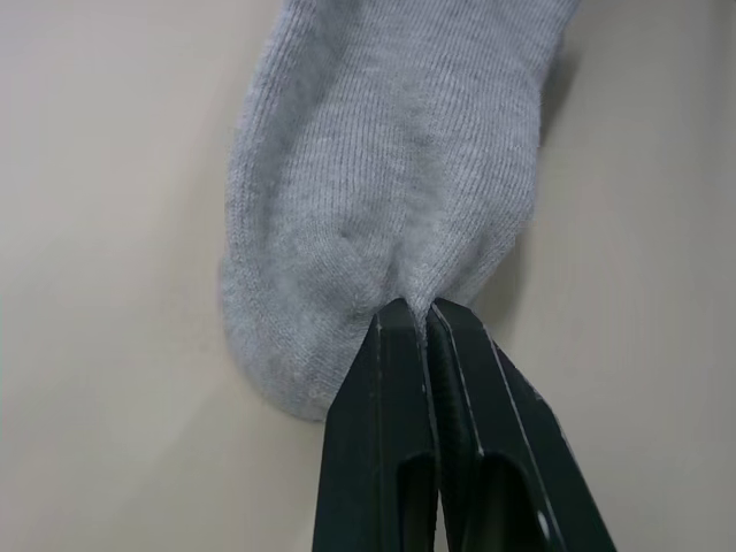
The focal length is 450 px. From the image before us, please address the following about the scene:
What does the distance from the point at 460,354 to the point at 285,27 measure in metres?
0.078

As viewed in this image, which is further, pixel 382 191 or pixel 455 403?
pixel 382 191

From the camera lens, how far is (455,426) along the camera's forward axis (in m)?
0.063

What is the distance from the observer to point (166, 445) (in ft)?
0.364

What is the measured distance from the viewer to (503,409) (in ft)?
0.205

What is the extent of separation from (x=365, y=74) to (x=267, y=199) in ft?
0.126

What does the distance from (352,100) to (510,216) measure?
0.046m

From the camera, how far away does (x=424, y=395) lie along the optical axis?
6.4 cm

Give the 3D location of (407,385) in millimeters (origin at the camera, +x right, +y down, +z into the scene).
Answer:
(6, 16, 65)

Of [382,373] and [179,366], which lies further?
[179,366]

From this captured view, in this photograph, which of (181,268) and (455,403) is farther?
(181,268)

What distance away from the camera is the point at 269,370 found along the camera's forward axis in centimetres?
10.2

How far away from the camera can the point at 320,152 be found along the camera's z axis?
10.3 cm

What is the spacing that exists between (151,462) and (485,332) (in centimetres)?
8.9

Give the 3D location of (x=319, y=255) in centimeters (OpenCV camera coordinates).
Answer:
(-1.0, -0.4, 9.6)

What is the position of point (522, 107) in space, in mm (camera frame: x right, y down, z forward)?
(38, -41, 109)

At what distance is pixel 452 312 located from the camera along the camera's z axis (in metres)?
0.082

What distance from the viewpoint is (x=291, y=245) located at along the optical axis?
9.8 cm

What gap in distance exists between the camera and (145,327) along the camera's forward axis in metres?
0.120

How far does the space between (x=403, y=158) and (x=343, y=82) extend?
0.91 inches
